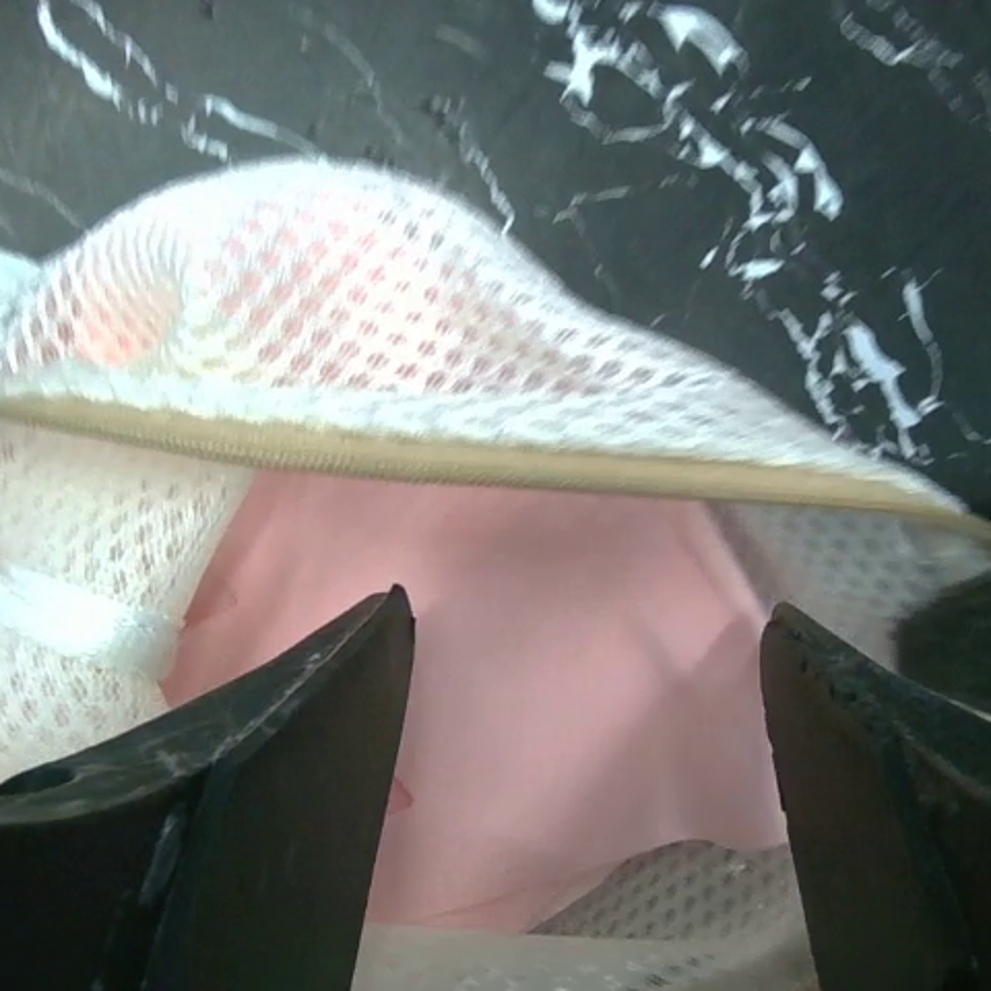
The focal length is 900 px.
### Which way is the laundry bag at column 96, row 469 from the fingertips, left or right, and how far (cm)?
Left: 7.8cm.

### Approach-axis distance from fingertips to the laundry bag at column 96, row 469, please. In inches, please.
About 0.5in.

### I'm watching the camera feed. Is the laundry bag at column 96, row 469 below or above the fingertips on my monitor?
Above.

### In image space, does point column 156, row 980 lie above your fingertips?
No.

